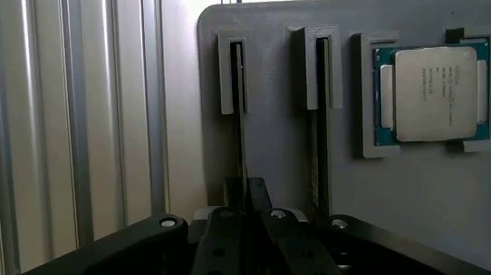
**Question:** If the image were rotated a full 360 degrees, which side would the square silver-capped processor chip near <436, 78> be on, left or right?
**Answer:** Right

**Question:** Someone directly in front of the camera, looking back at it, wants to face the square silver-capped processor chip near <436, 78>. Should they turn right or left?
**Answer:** Left

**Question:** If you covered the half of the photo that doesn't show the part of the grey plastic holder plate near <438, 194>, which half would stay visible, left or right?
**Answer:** Right

